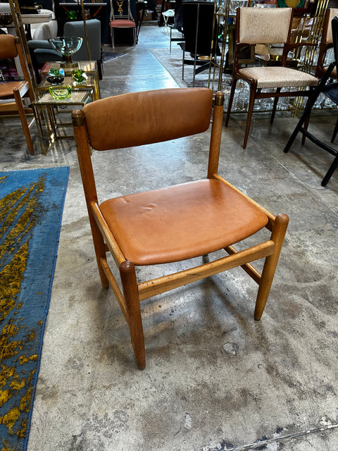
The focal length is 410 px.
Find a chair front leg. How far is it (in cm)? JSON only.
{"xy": [134, 312], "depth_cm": 116.7}
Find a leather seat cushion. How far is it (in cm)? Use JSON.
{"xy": [180, 220], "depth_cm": 129.1}
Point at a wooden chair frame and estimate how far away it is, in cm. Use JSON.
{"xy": [182, 276], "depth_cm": 118.1}
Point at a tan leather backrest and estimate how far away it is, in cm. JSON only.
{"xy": [147, 116], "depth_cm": 134.8}
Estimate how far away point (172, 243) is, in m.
1.20
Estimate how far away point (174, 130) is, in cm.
141.8
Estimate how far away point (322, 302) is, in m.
1.59
